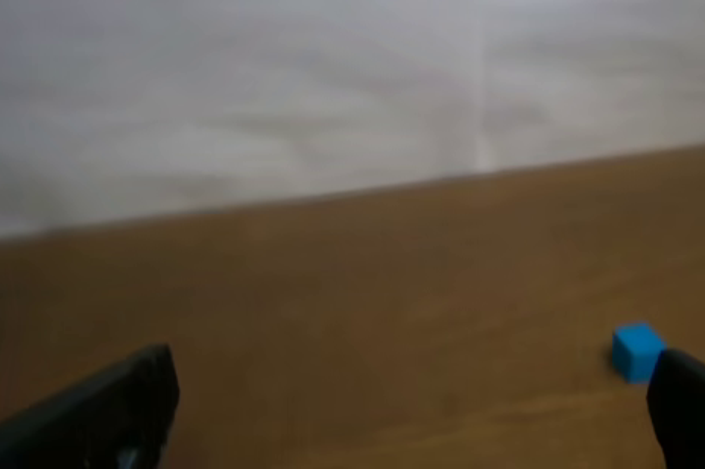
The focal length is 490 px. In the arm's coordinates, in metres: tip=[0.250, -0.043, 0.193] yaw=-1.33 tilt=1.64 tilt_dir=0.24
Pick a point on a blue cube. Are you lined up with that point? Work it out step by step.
Blue cube: pixel (638, 346)
Where the gripper would land, going straight down: below the image
Offset right in the image ≈ 0.142 m
Offset up in the image ≈ 0.217 m
Image right, in the arm's axes = (cos(yaw), sin(yaw)) = (cos(-1.33), sin(-1.33)) = (0.238, -0.971)
Image up, in the arm's axes = (-sin(yaw), cos(yaw)) = (0.971, 0.238)
Move = offset right × image right + offset up × image up = 0.142 × (0.238, -0.971) + 0.217 × (0.971, 0.238) = (0.245, -0.086) m
Target = tip + move = (0.250, -0.043) + (0.245, -0.086) = (0.495, -0.129) m
Distance to move = √(0.245² + (-0.086)²) = 0.260 m
Lined up (within 0.02 m)? 0.260 ≥ 0.02, so no
